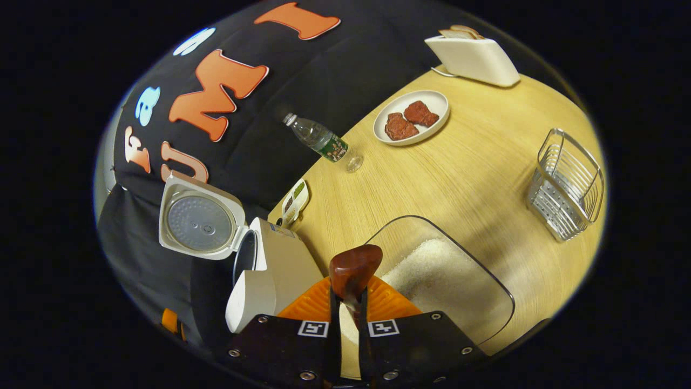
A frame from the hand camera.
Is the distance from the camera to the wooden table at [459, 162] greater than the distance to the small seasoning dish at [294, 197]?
no
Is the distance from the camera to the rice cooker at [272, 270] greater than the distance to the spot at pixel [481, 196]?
yes
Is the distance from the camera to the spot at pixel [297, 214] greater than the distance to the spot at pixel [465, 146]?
yes
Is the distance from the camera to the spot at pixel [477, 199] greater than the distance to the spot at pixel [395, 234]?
no
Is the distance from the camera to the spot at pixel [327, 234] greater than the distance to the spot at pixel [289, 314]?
yes
